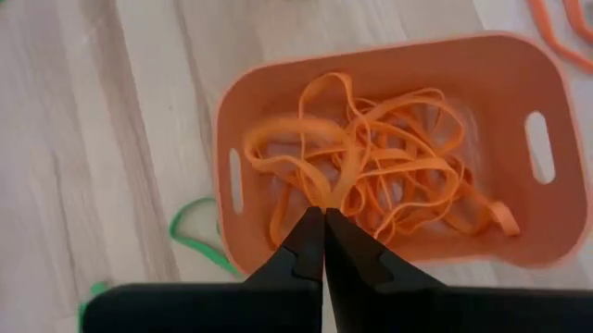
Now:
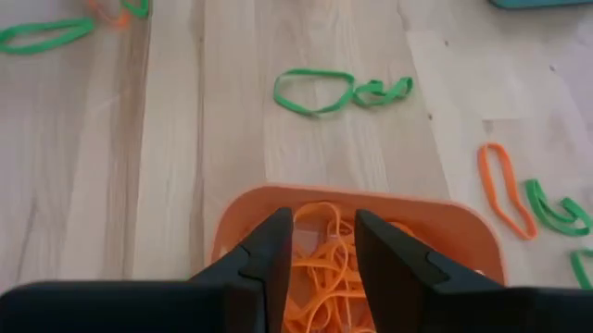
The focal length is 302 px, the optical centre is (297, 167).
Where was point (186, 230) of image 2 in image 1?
[200, 149]
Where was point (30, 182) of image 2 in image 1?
[42, 137]
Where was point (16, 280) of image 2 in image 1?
[64, 226]
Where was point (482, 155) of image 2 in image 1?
out of view
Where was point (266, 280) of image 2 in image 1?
on the gripper
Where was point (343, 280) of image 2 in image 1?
[371, 159]
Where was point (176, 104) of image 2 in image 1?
[154, 20]
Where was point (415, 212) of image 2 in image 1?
[445, 60]
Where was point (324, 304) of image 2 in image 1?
[355, 188]
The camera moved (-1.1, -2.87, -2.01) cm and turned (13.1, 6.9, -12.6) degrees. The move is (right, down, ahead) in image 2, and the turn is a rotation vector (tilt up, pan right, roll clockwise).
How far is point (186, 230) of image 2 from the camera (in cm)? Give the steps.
Same point in image 1: (200, 149)
Lens distortion: small
Without the rotation = (200, 149) rotated by (-13.1, -6.9, 12.6) degrees = (157, 193)
Shift in y = 193 - 230 = -37 px
Pixels from centre = 193 - 167 = 26 px
Depth = (focal length * move down - pixels from centre * move ahead) / shift = (302 * (-2.87) - 26 * (-2.01)) / (-37) = (-866.74 - (-52.26)) / (-37) = -814.48 / (-37) = 22.0 cm
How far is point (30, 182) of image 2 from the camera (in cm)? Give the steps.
Same point in image 1: (42, 137)
Lens distortion: small
Without the rotation = (42, 137) rotated by (-13.1, -6.9, 12.6) degrees = (-15, 142)
Shift in x = -15 - 30 = -45 px
Pixels from centre = -15 - 297 = -312 px
Depth = (focal length * move right - pixels from centre * move ahead) / shift = (302 * (-1.1) - (-312) * (-2.01)) / (-45) = (-332.2 - 627.12) / (-45) = -959.32 / (-45) = 21.3 cm
